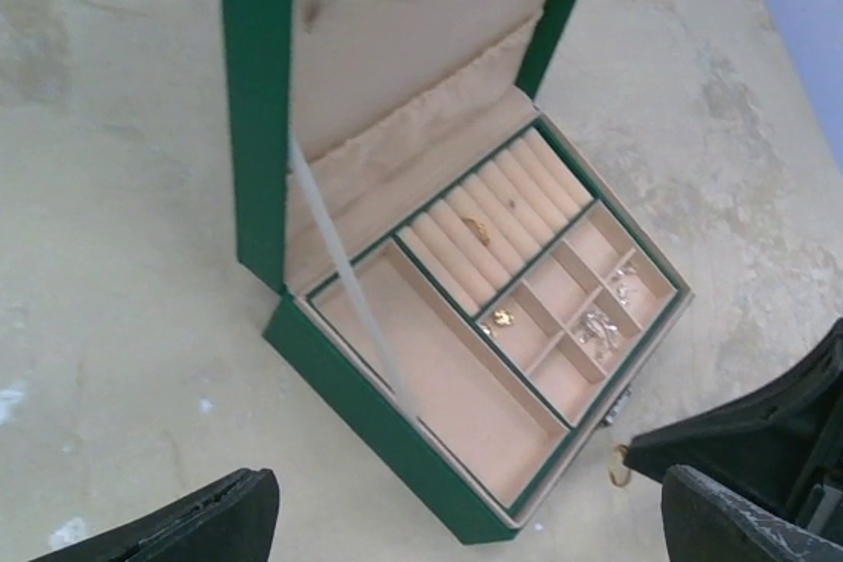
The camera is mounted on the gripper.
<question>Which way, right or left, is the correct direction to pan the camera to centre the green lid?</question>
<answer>left</answer>
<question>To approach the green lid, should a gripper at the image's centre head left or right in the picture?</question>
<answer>left</answer>
